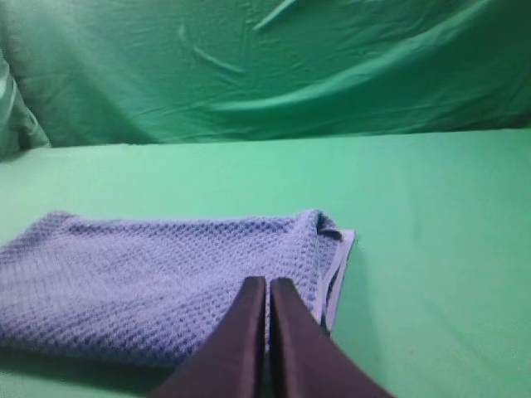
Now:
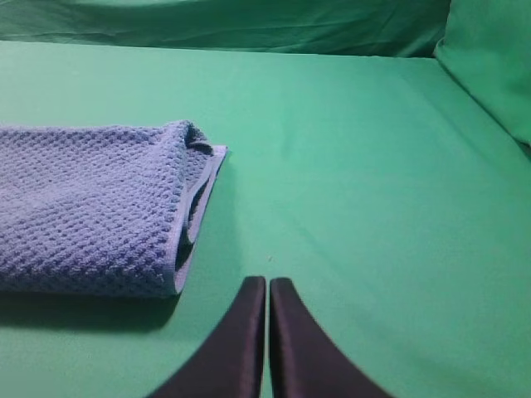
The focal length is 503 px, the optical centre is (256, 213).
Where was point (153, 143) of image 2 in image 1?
[287, 231]
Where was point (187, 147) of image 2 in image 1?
[318, 233]
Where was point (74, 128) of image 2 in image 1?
[219, 220]
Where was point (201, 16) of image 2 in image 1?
[324, 108]
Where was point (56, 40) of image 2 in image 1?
[198, 140]
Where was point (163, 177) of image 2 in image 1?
[300, 266]
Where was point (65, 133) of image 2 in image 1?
[212, 225]
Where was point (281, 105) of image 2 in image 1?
[407, 187]
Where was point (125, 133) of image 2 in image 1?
[263, 223]
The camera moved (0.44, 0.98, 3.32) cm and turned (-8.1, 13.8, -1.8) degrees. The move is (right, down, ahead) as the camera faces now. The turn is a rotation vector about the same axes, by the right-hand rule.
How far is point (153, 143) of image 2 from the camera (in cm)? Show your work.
Same point in image 1: (287, 231)
Lens distortion: small
Without the rotation = (287, 231) rotated by (8.1, -13.8, 1.8) degrees = (165, 158)
Shift in y = 158 - 143 = 15 px
Pixels from centre = 158 - 213 = -55 px
Depth = (focal length * move down - pixels from centre * move ahead) / shift = (503 * 0.98 - (-55) * 3.32) / 15 = (492.94 - (-182.6)) / 15 = 675.54 / 15 = 45.0 cm
